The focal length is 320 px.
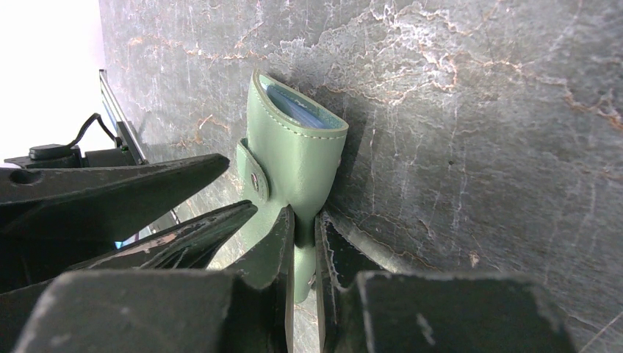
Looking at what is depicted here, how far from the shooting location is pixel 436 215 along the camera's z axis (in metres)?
0.11

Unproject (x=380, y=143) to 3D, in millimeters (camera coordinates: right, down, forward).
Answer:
(28, -13, 123)

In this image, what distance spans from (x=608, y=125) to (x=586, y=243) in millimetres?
29

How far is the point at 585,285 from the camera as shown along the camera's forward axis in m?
0.08

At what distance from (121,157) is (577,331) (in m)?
0.56

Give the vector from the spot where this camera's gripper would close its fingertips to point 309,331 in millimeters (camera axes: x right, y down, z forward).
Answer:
(1, 75, 39)

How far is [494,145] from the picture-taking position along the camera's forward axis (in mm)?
91

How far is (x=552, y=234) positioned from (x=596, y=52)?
0.148 feet

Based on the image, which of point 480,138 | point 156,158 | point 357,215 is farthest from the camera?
point 156,158

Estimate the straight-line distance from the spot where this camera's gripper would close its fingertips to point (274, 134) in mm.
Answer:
40

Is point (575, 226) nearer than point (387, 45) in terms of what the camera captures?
Yes

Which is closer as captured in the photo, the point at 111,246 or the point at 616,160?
the point at 616,160

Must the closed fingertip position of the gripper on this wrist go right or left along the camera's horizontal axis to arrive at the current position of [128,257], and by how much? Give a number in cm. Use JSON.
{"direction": "left", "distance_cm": 6.7}

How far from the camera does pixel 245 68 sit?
0.20 m

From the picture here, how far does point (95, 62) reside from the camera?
0.67 meters

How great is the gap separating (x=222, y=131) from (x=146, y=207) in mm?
94

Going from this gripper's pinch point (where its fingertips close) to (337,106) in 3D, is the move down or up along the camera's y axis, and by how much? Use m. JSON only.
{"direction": "up", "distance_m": 0.048}

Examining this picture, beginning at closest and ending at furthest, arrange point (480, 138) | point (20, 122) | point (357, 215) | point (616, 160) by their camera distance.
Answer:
1. point (616, 160)
2. point (480, 138)
3. point (357, 215)
4. point (20, 122)

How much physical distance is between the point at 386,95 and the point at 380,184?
34 mm

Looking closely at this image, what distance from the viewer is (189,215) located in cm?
33.9

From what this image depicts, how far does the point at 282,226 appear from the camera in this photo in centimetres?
11.5

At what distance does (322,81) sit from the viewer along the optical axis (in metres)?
0.14

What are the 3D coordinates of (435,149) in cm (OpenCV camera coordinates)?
(4.2, -0.9, 10.6)

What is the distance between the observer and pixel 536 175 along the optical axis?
0.277 ft

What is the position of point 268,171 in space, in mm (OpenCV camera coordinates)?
(-20, -3, 152)

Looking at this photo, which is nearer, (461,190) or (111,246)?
(461,190)

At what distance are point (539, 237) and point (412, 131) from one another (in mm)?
49
